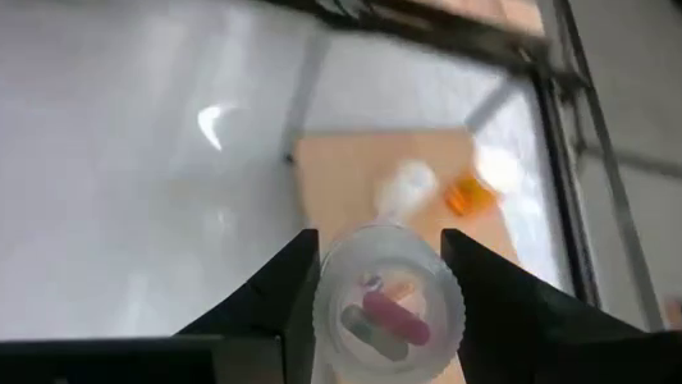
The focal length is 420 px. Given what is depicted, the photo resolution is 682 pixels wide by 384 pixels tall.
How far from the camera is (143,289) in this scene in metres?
0.346

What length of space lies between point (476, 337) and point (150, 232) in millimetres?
345

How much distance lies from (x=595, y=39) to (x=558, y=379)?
9.384ft

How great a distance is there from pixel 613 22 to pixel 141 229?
301.5cm

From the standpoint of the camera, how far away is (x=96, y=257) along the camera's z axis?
1.137 feet

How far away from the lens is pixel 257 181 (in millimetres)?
415

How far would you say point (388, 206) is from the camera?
0.369 metres

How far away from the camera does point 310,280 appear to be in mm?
81

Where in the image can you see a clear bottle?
(387,309)

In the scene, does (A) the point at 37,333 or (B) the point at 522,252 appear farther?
(B) the point at 522,252

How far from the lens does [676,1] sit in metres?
2.825

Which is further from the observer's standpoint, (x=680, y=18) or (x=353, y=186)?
(x=680, y=18)

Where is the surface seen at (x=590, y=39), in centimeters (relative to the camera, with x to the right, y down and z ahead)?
(144.1, -88.3, 233.4)

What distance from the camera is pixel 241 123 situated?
0.438m

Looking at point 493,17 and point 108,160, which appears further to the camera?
point 493,17

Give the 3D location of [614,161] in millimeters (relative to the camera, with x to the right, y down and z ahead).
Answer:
(1305, -143, 1939)

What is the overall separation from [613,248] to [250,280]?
1.993 meters

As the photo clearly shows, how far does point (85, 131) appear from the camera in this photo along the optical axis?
0.390 m
